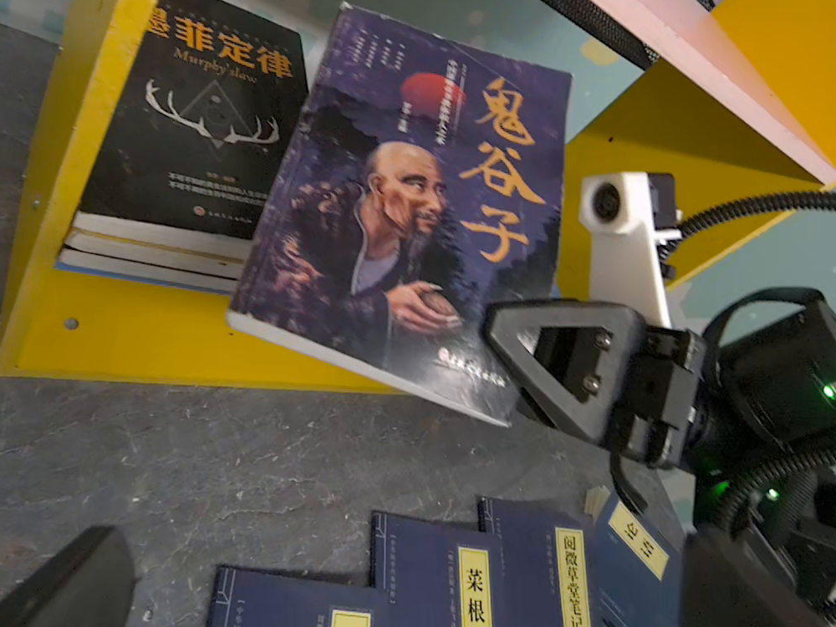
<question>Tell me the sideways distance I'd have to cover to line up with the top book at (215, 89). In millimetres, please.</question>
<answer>left by 119 mm</answer>
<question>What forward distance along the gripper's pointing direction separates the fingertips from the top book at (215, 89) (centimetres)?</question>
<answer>approximately 32 cm</answer>
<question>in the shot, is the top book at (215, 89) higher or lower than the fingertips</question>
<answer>higher</answer>
